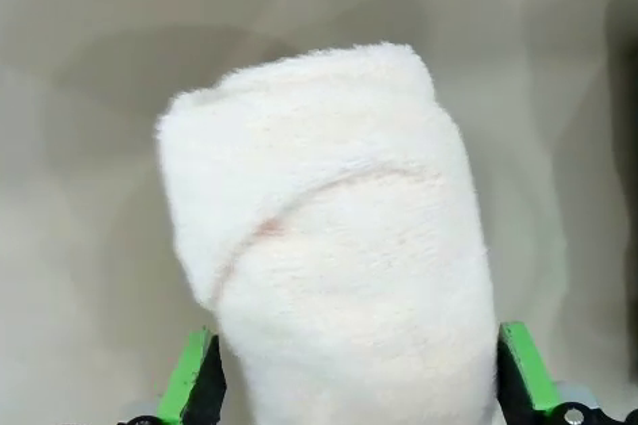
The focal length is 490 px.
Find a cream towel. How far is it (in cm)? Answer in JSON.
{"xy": [329, 242], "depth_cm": 9.7}
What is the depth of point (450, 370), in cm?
10.8
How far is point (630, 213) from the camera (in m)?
0.215
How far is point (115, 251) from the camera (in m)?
0.156
